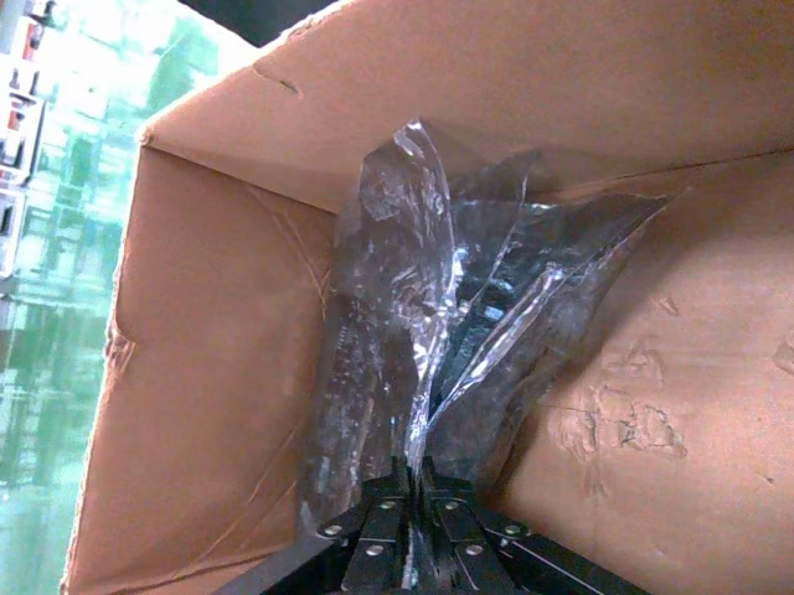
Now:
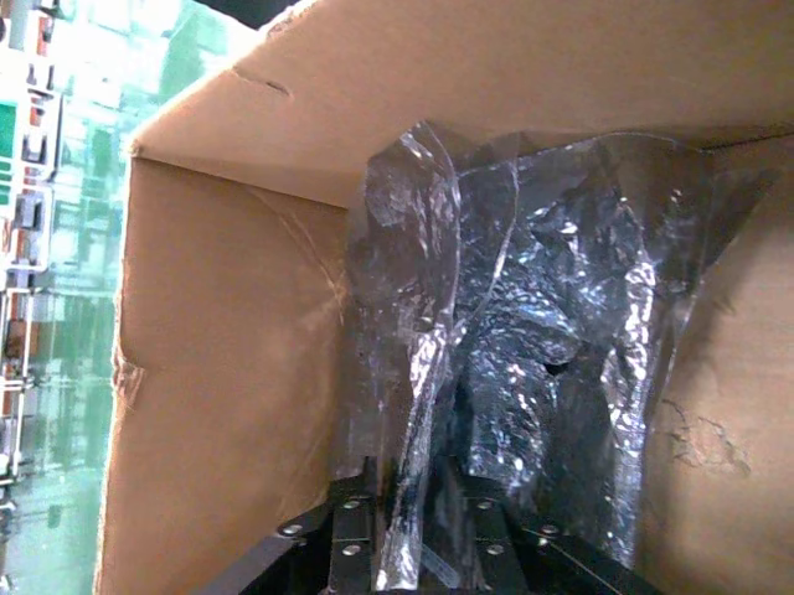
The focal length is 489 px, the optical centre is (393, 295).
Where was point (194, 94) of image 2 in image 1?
[212, 88]
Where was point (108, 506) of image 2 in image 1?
[86, 475]
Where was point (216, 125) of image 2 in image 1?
[227, 119]
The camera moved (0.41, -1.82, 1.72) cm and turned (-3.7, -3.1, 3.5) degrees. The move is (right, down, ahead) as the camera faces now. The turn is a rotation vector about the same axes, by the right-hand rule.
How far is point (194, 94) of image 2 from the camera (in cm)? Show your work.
Match in image 1: (212, 88)
Lens distortion: small
Without the rotation = (212, 88) rotated by (3.7, 3.1, -3.5) degrees = (223, 65)
Shift in x = 223 - 194 = 29 px
Pixels from centre = 223 - 393 = -170 px
Depth = (focal length · move right - pixels from centre · move ahead) / shift = (489 · 0.41 - (-170) · 1.72) / 29 = (200.49 - (-292.4)) / 29 = 492.89 / 29 = 17.0 cm
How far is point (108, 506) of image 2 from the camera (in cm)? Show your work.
Match in image 1: (86, 475)
Lens distortion: small
Without the rotation = (86, 475) rotated by (3.7, 3.1, -3.5) degrees = (138, 452)
Shift in y = 452 - 506 = -54 px
Pixels from centre = 452 - 295 = 157 px
Depth = (focal length · move down - pixels from centre · move ahead) / shift = (489 · (-1.82) - 157 · 1.72) / (-54) = (-889.98 - 270.04) / (-54) = -1160.02 / (-54) = 21.5 cm
